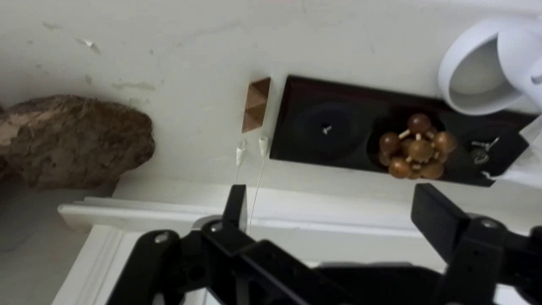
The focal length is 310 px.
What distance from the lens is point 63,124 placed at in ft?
1.05

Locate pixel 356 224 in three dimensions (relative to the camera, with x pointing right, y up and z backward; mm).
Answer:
(105, -88, -391)

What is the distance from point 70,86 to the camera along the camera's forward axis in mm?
349

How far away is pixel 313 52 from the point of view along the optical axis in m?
0.31

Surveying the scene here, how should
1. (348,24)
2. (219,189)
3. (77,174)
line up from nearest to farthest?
1. (348,24)
2. (77,174)
3. (219,189)

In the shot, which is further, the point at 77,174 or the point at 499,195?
the point at 499,195

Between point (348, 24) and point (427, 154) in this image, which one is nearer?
point (348, 24)

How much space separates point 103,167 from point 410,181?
1.330ft

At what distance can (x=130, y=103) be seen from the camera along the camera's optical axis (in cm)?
36.4

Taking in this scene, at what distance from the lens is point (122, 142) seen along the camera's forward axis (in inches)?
14.65

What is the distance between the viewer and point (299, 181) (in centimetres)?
44.7

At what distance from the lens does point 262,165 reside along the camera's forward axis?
42.7 cm

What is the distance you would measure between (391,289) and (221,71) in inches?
11.35

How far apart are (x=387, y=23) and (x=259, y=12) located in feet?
0.39

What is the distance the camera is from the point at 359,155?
404 millimetres

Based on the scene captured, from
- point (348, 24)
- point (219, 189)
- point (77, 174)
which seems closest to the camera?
point (348, 24)

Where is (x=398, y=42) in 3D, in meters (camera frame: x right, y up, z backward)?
(0.123, 0.111, -0.305)

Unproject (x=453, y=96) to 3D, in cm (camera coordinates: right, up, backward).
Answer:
(19.7, 6.4, -34.1)

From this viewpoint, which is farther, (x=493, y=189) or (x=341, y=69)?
(x=493, y=189)

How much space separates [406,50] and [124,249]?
376 millimetres

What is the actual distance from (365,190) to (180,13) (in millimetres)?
331

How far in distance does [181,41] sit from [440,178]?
372 mm

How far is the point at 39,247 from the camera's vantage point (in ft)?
1.20
